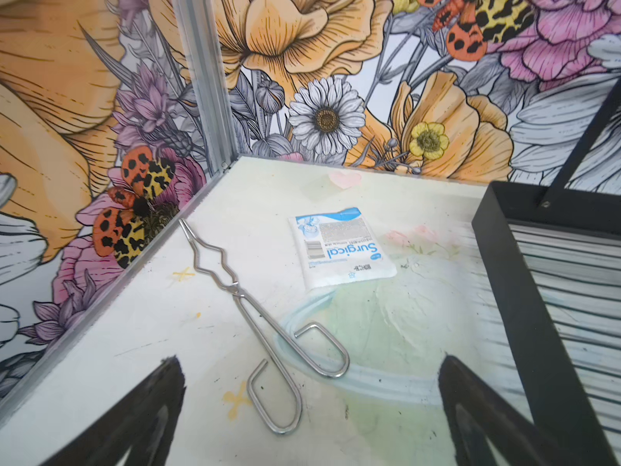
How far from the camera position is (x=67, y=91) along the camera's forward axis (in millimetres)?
245

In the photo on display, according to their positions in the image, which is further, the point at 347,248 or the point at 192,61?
the point at 192,61

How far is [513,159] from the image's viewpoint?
15.71 inches

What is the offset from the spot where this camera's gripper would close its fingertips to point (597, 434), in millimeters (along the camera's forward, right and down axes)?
(28, 133, 39)

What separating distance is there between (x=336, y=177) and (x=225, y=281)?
9.06 inches

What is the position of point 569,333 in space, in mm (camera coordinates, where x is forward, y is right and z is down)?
(227, 225, 81)

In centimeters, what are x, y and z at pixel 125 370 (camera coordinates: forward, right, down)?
(21.0, -14.5, 10.1)

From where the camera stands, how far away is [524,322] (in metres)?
0.19

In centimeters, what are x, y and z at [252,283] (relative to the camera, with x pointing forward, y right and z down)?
(26.8, -5.9, 4.7)

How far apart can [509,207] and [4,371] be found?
0.51 metres

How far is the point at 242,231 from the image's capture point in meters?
0.32

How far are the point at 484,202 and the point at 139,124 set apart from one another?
0.41m

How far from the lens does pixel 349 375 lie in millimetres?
206

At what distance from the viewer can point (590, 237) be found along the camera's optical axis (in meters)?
0.28

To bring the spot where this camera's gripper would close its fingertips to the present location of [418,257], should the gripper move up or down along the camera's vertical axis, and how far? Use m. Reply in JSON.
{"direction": "up", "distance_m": 0.023}

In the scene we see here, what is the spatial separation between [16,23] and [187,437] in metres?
0.32

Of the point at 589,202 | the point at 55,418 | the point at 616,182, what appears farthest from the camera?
the point at 616,182

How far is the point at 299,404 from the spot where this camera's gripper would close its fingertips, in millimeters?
116

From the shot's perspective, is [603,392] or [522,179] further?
[522,179]

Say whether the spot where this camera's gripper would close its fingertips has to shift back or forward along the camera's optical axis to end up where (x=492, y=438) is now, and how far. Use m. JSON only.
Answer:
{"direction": "back", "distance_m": 0.023}

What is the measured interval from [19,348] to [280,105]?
418 millimetres

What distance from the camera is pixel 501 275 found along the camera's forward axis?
22.6 cm

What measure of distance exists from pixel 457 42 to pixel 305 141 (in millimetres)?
254

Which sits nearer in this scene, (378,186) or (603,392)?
(603,392)

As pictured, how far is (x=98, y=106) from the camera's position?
10.79 inches

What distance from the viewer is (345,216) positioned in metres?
0.33

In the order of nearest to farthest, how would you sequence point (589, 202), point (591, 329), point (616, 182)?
point (591, 329) → point (589, 202) → point (616, 182)
